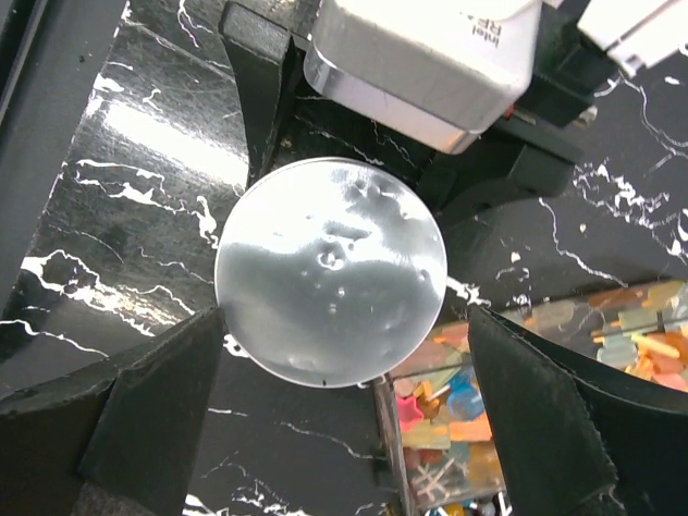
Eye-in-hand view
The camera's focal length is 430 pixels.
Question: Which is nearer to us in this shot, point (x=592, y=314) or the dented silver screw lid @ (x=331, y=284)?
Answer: The dented silver screw lid @ (x=331, y=284)

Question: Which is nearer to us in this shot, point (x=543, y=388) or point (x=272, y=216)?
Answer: Point (x=543, y=388)

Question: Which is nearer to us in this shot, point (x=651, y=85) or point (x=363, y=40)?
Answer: Point (x=363, y=40)

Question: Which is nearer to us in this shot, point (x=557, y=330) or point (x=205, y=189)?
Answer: Point (x=205, y=189)

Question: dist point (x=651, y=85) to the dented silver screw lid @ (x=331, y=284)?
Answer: 0.249 m

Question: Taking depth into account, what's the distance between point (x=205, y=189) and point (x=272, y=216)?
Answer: 0.109 m

